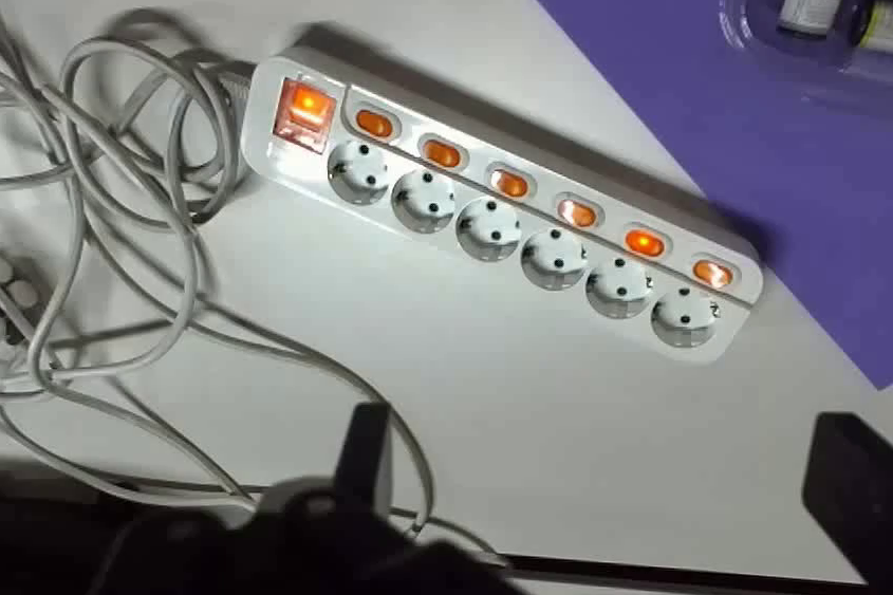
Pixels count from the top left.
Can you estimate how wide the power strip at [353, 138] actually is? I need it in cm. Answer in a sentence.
A gripper closing on the power strip at [353, 138] needs an opening of about 7.6cm.
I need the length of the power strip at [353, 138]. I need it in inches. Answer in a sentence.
The maximum extent of the power strip at [353, 138] is roughly 12.4in.
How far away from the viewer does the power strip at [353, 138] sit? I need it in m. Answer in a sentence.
The power strip at [353, 138] is at a depth of 0.449m.
